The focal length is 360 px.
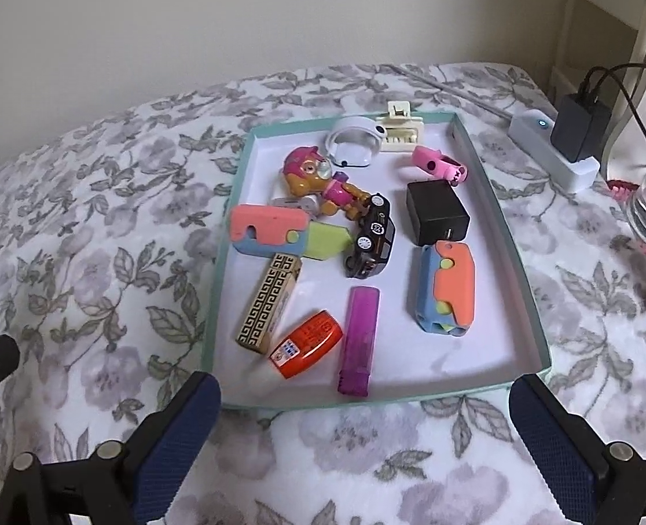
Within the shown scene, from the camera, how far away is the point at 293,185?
0.913 feet

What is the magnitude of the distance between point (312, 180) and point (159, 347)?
18.7 centimetres

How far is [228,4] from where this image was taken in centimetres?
44.4

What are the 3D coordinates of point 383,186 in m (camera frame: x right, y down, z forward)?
(0.057, -0.073, 0.333)

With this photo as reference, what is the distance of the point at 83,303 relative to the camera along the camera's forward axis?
31.2cm

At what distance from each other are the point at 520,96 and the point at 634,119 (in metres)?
0.192

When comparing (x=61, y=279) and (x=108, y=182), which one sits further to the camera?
(x=108, y=182)

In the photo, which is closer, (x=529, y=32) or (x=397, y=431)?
(x=397, y=431)

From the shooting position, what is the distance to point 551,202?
298 millimetres

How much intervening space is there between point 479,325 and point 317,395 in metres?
0.127

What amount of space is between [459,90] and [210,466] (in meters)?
0.519

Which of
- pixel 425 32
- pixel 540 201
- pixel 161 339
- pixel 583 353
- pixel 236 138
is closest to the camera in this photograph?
pixel 583 353

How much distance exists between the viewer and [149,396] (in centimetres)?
24.6

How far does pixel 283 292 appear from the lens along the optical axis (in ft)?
0.863

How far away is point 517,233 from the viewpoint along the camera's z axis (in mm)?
283

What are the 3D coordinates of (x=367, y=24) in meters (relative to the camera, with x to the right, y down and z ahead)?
(0.059, -0.376, 0.469)

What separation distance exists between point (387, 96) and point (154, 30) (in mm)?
420

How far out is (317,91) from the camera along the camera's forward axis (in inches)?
18.38

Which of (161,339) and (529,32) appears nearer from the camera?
(161,339)

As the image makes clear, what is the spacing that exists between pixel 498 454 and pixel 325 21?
58.9 cm

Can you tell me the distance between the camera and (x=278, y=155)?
38.3 cm

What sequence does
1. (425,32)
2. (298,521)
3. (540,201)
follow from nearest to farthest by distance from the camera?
1. (298,521)
2. (540,201)
3. (425,32)

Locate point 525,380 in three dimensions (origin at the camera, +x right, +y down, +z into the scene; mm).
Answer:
(59, 35, 89)
